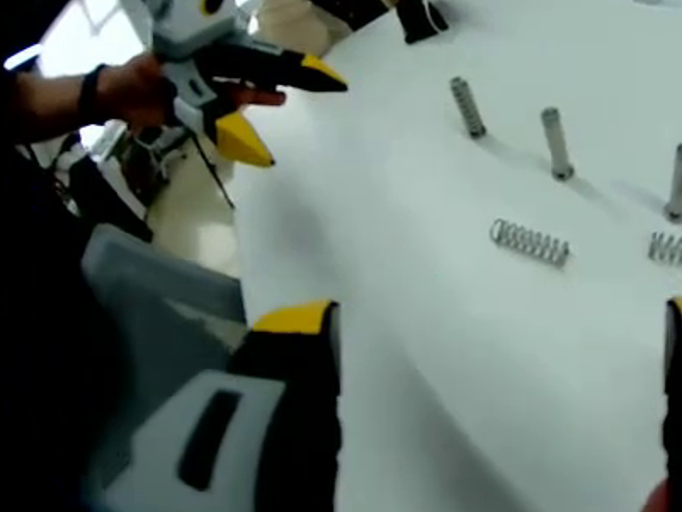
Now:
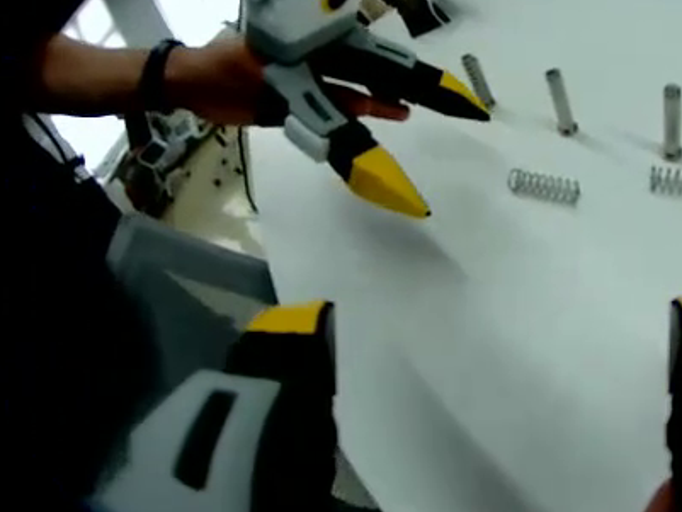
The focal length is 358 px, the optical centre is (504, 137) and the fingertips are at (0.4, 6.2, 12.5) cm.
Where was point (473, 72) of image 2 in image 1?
[462, 98]
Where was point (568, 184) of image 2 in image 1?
[557, 244]
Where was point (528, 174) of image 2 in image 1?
[513, 226]
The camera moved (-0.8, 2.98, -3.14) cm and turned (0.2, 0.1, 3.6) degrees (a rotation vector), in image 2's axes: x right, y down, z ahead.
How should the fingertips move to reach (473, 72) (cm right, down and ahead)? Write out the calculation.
Same point in image 1: (462, 98)
Lens distortion: small
With the camera's turn undone = (462, 98) rotated by (-0.2, -0.1, -3.6) degrees = (459, 102)
Shift in y = 102 − 72 = 30 px
Pixels from centre = 102 − 137 = -35 px
Depth = (focal length × move down − pixels from centre × move ahead) ÷ shift = (358 × 2.98 − (-35) × (-3.14)) ÷ 30 = (1066.84 − 109.9) ÷ 30 = 956.94 ÷ 30 = 31.9 cm
Right of the camera = (x − centre x) × depth ÷ focal length = (473 − 504) × 31.9 ÷ 358 = -2.8 cm
Down from the camera = (y − centre y) × depth ÷ focal length = (72 − 137) × 31.9 ÷ 358 = -5.8 cm
Offset = (right, down, depth) − fingertips = (-2.8, -5.8, 31.9) − (0.4, 6.2, 12.5) = (-3.2, -12.0, 19.4) cm
If I closed now, would that point be between the fingertips? no
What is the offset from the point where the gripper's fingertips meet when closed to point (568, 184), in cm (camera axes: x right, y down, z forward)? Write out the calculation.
Same point in image 1: (557, 244)
Lens distortion: small
With the camera's turn undone = (557, 244) rotated by (-0.2, -0.1, -3.6) degrees = (563, 242)
Shift in y = 242 − 184 = 58 px
Pixels from centre = 242 − 137 = 105 px
Depth = (focal length × move down − pixels from centre × move ahead) ÷ shift = (358 × 2.98 − 105 × (-3.14)) ÷ 58 = (1066.84 − (-329.7)) ÷ 58 = 1396.54 ÷ 58 = 24.1 cm
Right of the camera ≈ 4.4 cm
Down from the camera ≈ 3.3 cm
Offset = (right, down, depth) − fingertips = (4.4, 3.3, 24.1) − (0.4, 6.2, 12.5) = (4.0, -2.9, 11.6) cm
If I closed now, would that point be between the fingertips? no
